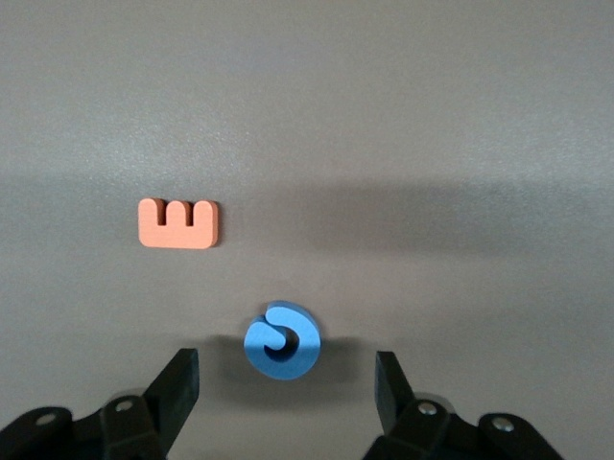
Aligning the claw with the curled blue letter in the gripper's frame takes 0.2 cm to the left and 0.8 cm up.
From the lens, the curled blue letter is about 16.1 cm away.
